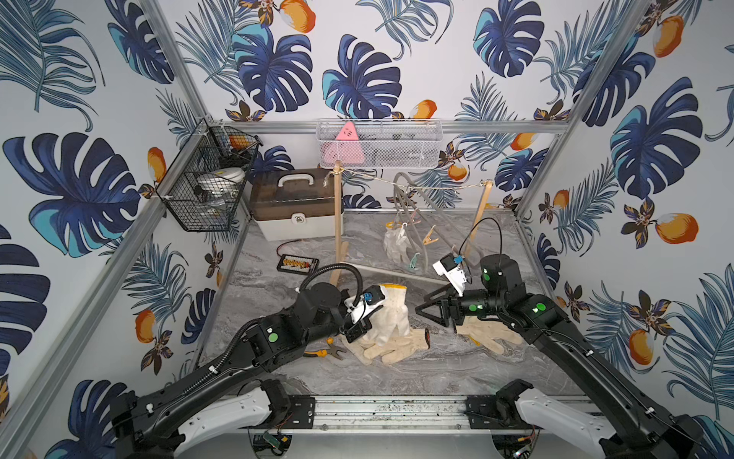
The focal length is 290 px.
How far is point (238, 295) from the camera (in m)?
0.982
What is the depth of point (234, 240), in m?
1.180
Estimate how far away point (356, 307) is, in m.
0.549
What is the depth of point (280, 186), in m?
1.020
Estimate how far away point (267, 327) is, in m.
0.493
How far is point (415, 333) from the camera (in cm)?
89.3
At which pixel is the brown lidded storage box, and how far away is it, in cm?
(289, 203), 97.3 cm
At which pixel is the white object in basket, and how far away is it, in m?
(222, 182), 0.816 m
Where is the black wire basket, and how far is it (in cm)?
(204, 189), 83.0 cm
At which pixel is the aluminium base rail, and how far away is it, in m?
(305, 416), 0.749 m
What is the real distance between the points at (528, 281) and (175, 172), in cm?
117.6
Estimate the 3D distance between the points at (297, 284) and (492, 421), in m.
0.711
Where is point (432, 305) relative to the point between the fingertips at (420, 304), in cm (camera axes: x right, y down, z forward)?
1.4, -1.0, -6.4
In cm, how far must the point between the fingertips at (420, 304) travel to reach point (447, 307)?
9.9
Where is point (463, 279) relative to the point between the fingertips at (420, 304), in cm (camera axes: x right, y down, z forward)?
8.4, -6.7, -5.7
